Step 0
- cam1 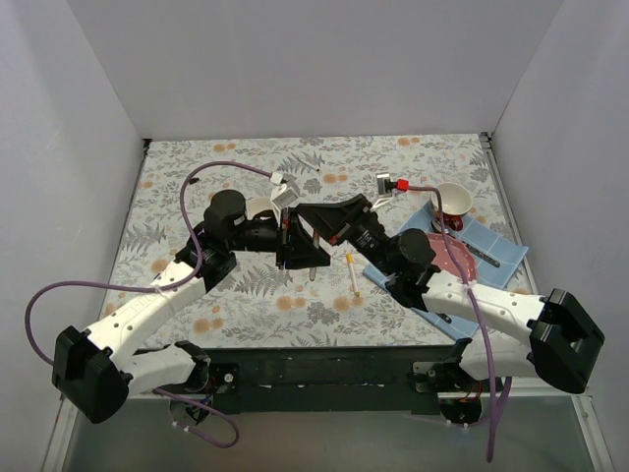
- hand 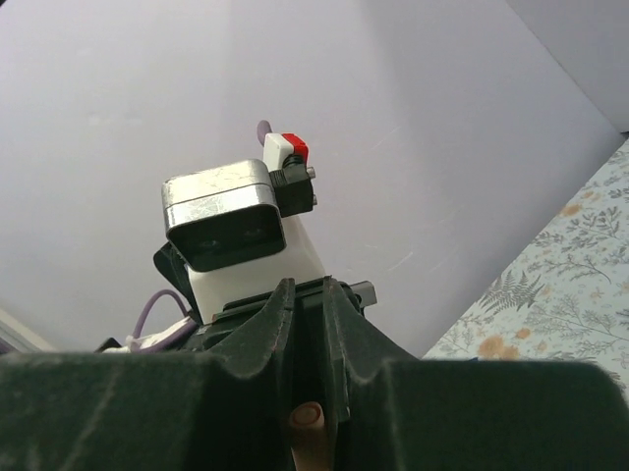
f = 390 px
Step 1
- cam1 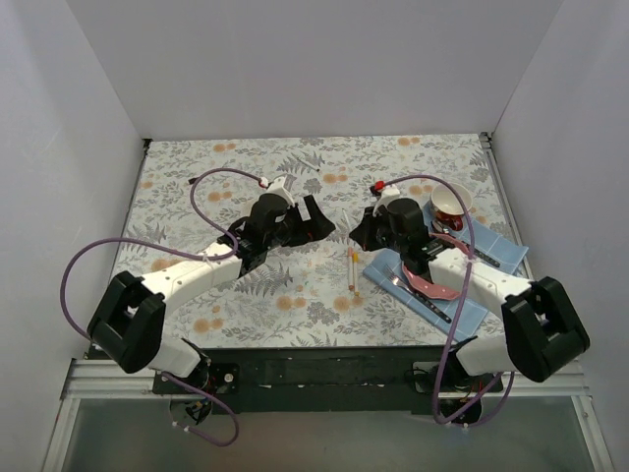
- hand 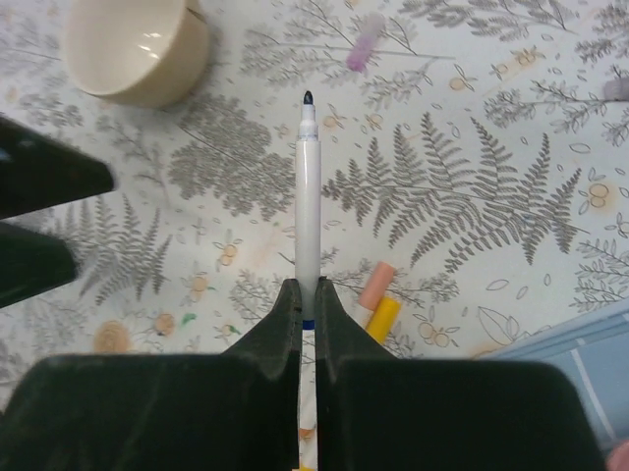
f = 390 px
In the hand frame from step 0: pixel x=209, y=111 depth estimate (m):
0.663
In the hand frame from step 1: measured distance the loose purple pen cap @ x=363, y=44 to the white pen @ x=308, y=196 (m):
0.192
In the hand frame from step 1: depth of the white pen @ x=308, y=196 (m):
0.138
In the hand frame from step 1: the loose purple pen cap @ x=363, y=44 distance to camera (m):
0.278
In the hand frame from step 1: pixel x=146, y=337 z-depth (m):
0.306
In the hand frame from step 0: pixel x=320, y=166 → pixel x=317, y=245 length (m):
0.144
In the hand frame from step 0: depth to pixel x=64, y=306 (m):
0.675
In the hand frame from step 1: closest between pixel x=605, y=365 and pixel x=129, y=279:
pixel x=605, y=365
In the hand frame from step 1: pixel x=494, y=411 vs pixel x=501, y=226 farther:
pixel x=501, y=226
